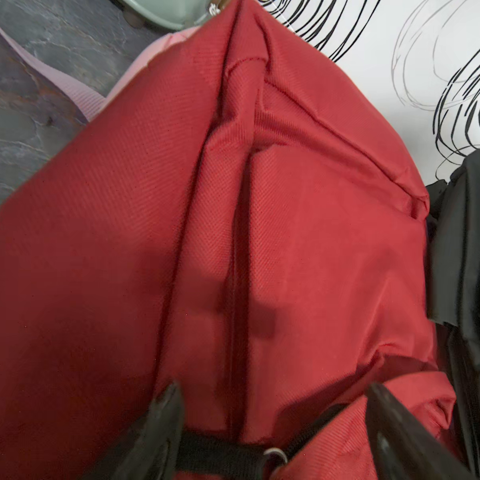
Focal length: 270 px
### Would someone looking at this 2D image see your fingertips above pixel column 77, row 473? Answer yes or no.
yes

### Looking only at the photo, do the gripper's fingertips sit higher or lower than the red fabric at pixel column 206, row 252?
lower

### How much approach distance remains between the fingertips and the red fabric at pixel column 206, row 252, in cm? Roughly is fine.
3

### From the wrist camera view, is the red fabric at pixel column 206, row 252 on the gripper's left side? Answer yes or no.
yes

